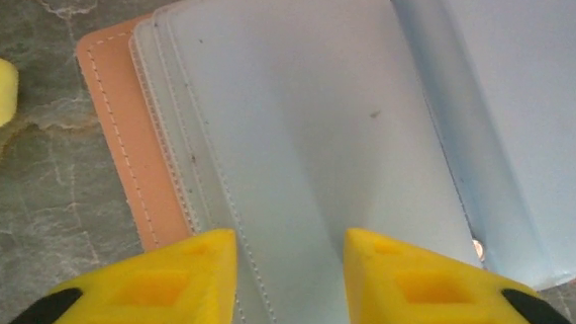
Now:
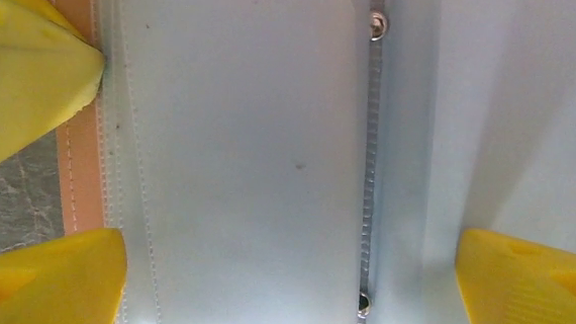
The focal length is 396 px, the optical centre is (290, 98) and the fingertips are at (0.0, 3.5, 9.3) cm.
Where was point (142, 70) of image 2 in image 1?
[204, 83]
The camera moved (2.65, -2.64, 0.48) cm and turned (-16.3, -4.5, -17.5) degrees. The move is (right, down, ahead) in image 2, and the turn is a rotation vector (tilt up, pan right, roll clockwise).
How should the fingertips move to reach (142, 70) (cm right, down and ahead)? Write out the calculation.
Match in image 1: (204, 83)
Lens distortion: small
Corrected for the turn = (204, 83) rotated by (16.3, 4.5, 17.5) degrees = (258, -54)
Parallax in y = -54 - 70 = -124 px
Pixels from centre = -54 - 98 = -152 px
Depth = (focal length · move down - pixels from centre · move ahead) / parallax = (396 · (-2.64) - (-152) · 0.48) / (-124) = (-1045.44 - (-72.96)) / (-124) = -972.48 / (-124) = 7.8 cm
Right of the camera = (x - centre x) · depth / focal length = (142 - 290) · 7.8 / 396 = -2.9 cm
Down from the camera = (y - centre y) · depth / focal length = (70 - 98) · 7.8 / 396 = -0.6 cm
Offset = (right, down, depth) - fingertips = (-2.9, -0.6, 7.8) - (0.0, 3.5, 9.3) = (-2.9, -4.1, -1.5) cm
Is that point where the fingertips would close? no
